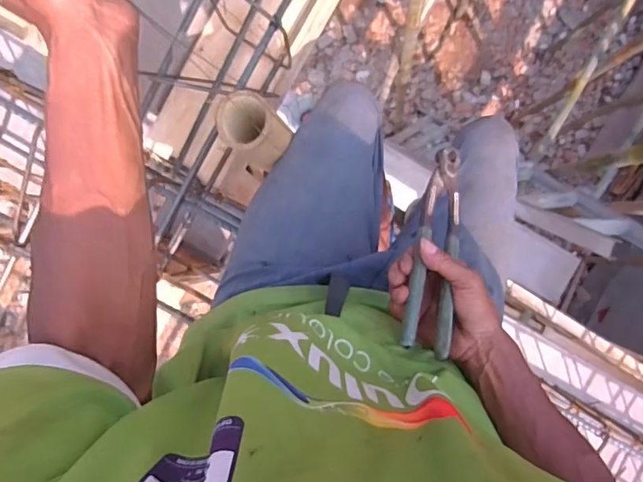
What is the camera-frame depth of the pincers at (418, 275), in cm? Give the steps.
Edges: (456, 151), (434, 354)
True span across the line of sight ≈ 20.0 cm
Span in pixels = √((456 - 434)² + (354 - 151)²) = 204 px
Focal length ≈ 480 px
Depth = focal length × true span / span in pixels = 480 × 20.0 / 204 = 47.1 cm
